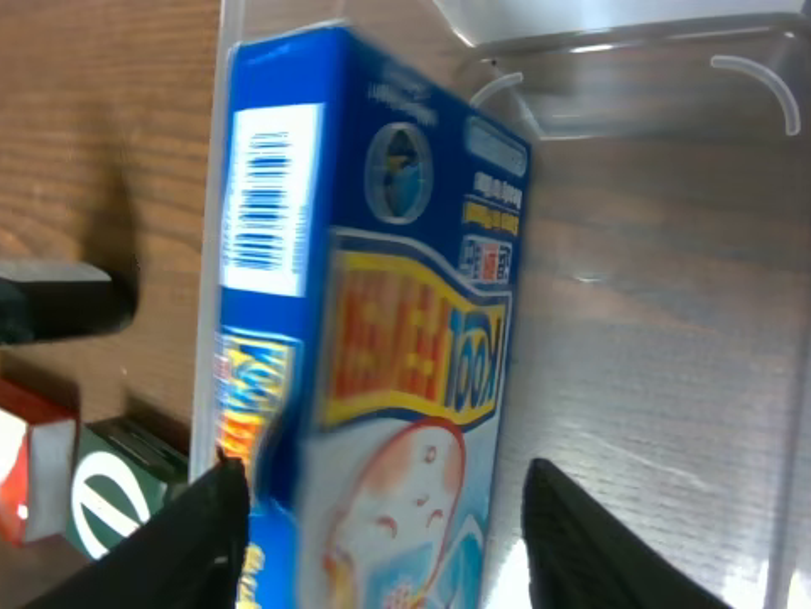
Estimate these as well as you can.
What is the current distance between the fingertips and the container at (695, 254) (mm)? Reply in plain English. The container at (695, 254) is located 123 millimeters from the end effector's fingertips.
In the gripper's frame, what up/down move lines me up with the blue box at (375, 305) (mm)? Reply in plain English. For the arm to point straight at the blue box at (375, 305), its up/down shift in gripper coordinates is 22 millimeters up.
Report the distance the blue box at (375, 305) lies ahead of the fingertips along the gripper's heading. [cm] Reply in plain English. In the gripper's forward direction, the gap from the tips to the blue box at (375, 305) measures 3.4 centimeters.
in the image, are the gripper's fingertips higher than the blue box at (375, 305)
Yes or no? No.
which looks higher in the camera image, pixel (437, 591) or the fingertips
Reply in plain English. The fingertips are higher in the camera image.
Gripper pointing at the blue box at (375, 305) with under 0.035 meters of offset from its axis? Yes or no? yes
